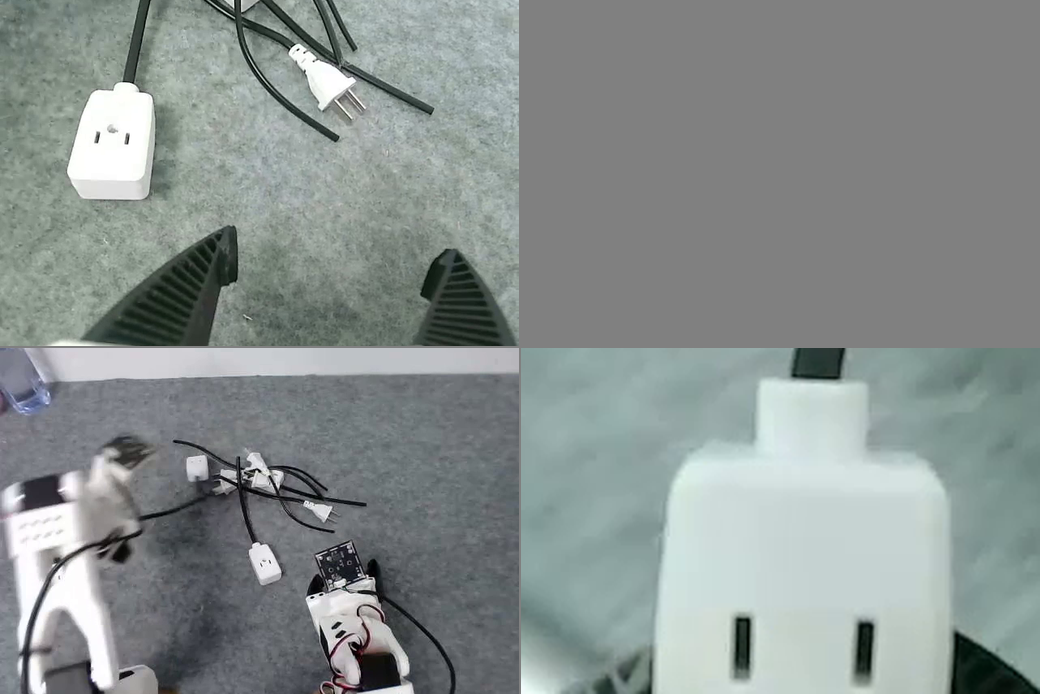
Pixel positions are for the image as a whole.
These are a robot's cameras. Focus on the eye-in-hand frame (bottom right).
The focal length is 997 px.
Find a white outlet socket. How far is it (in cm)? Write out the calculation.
Position in the image: (799, 535)
Edge pixels: (655, 650), (950, 660)
Span in pixels = sqrt((950 - 655)**2 + (660 - 650)**2) = 295 px
Real span ~ 3.2 cm
Depth = focal length * real span / span in pixels = 997 * 3.2 / 295 = 10.8 cm
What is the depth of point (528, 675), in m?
0.230
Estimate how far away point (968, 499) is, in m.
0.224
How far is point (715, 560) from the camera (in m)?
0.108
